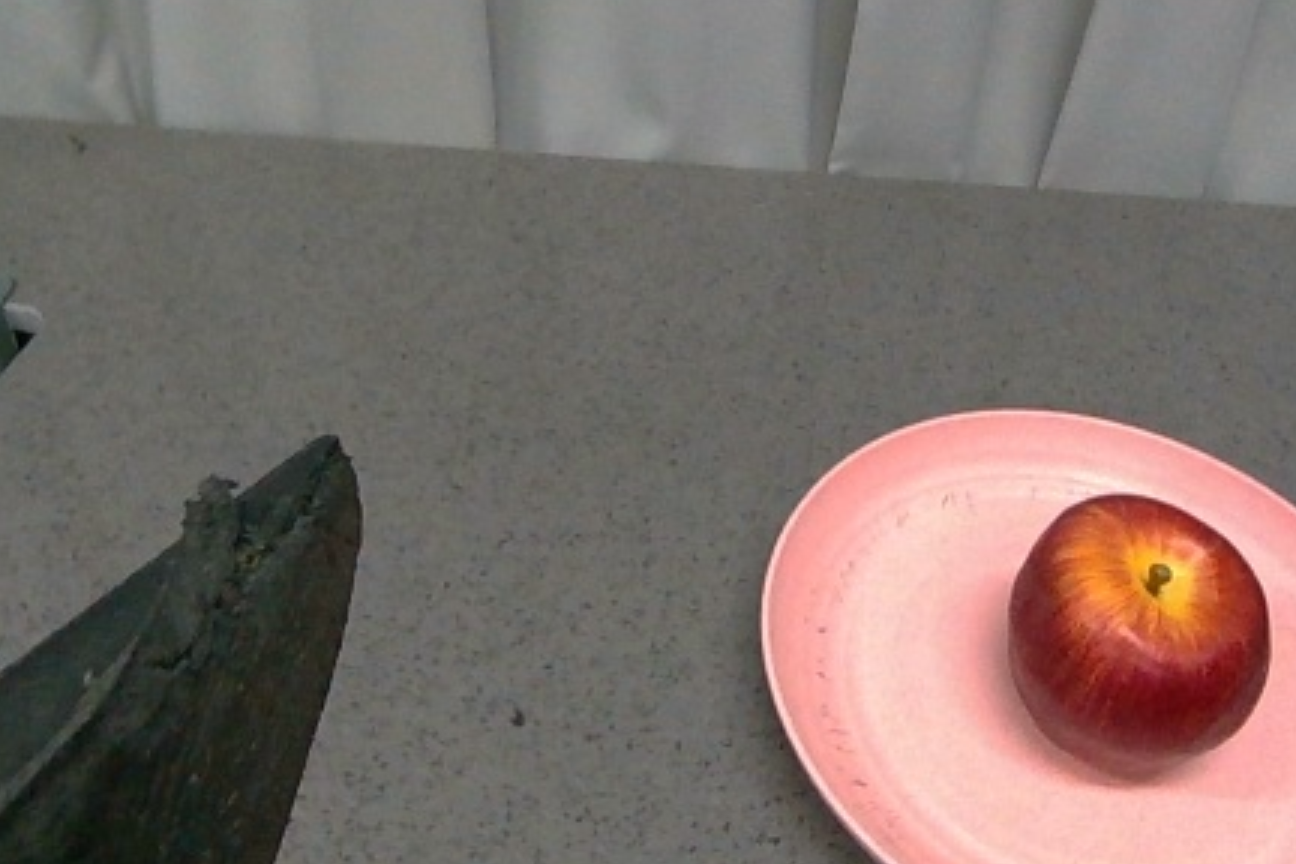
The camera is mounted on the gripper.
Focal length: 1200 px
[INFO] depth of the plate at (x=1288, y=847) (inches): 14.5
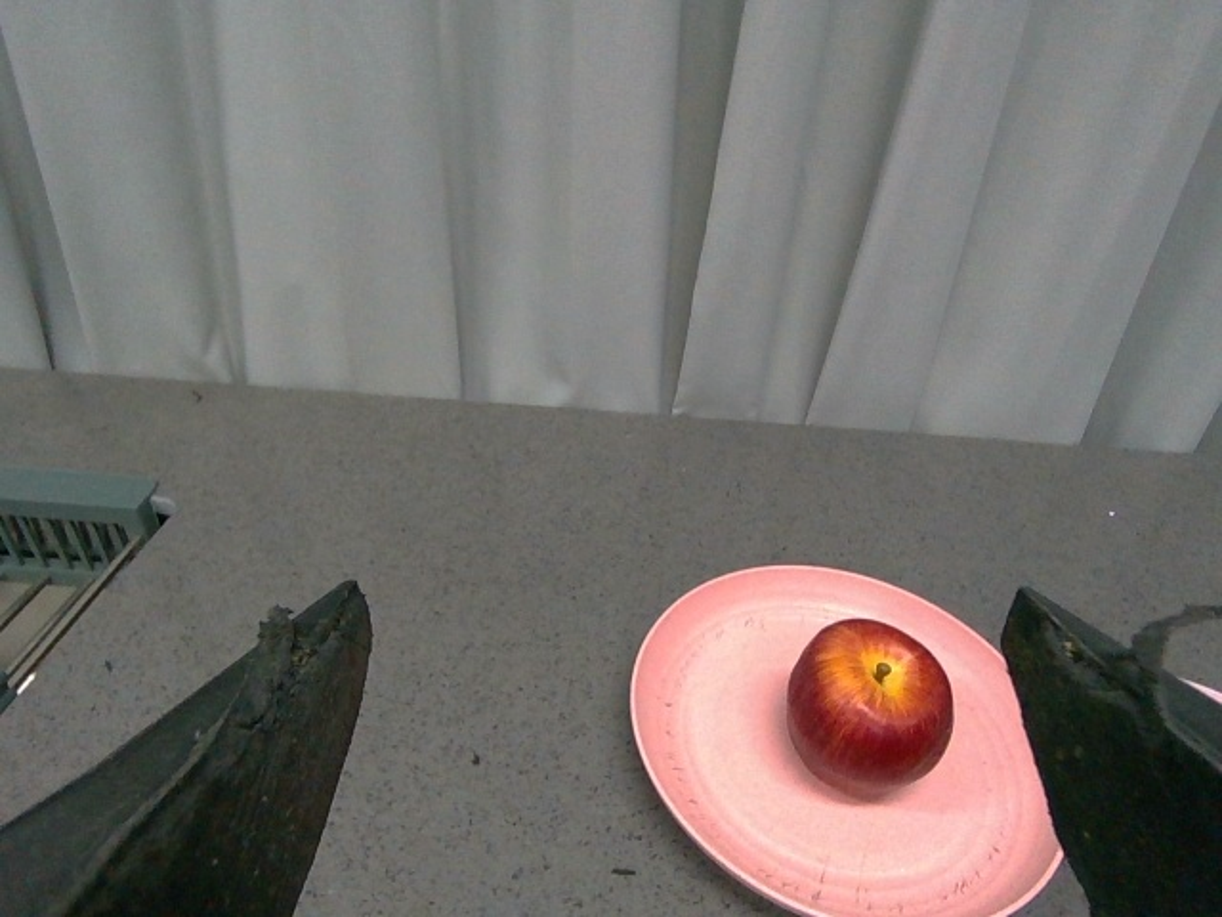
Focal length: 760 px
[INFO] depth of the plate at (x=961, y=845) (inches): 14.5
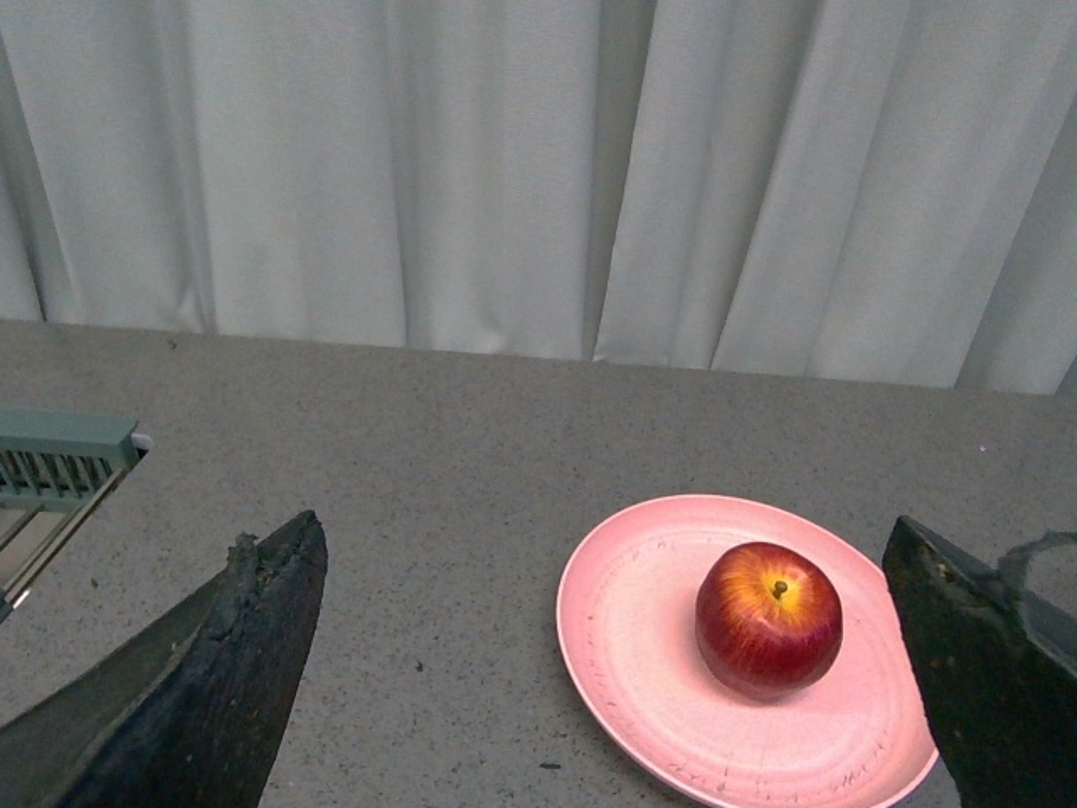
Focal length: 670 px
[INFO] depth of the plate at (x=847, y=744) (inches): 14.4
